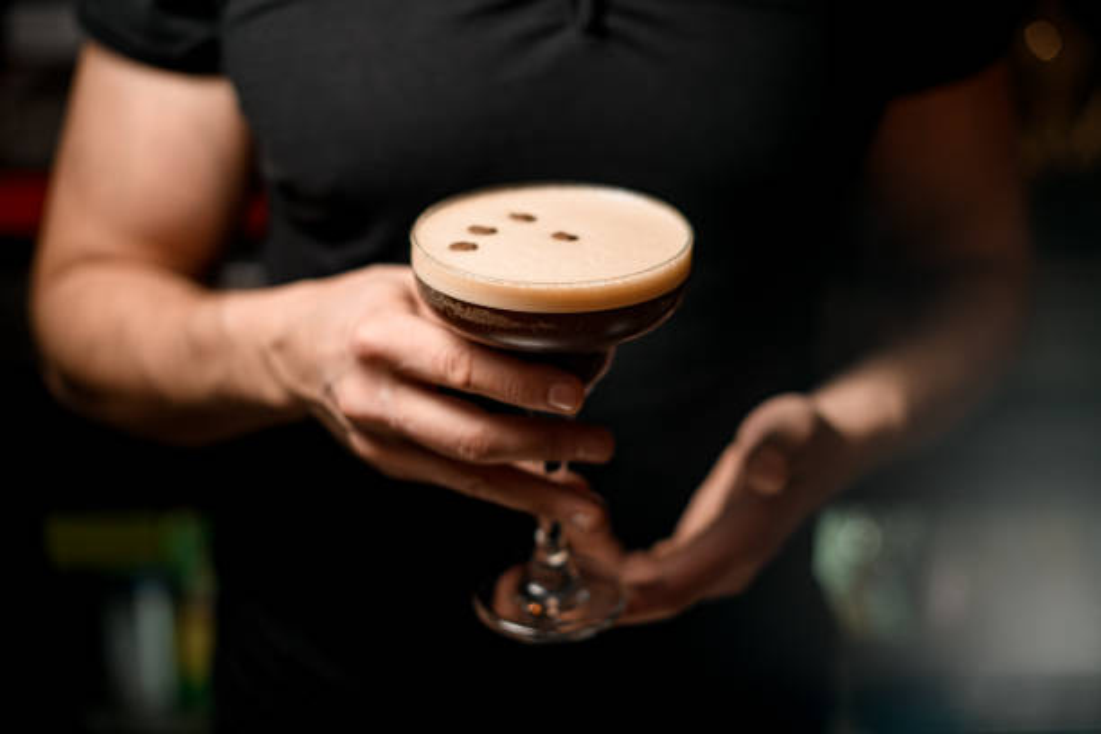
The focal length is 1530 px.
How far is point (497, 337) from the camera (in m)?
0.468
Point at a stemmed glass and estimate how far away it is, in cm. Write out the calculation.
Pixel: (558, 342)
Endpoints: (551, 184), (554, 641)
Size in the image = √((554 - 551)² + (641 - 184)²) = 457 px
Physical size ≈ 14.8 cm
Depth = focal length · physical size / size in the image = 1530 · 14.8 / 457 = 49.5 cm
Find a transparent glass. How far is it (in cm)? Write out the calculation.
Pixel: (587, 355)
Endpoints: (551, 639), (554, 182)
Size in the image = √((554 - 551)² + (639 - 182)²) = 457 px
Physical size ≈ 16.3 cm
Depth = focal length · physical size / size in the image = 1530 · 16.3 / 457 = 54.6 cm
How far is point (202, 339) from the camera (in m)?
0.549
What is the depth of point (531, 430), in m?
0.466
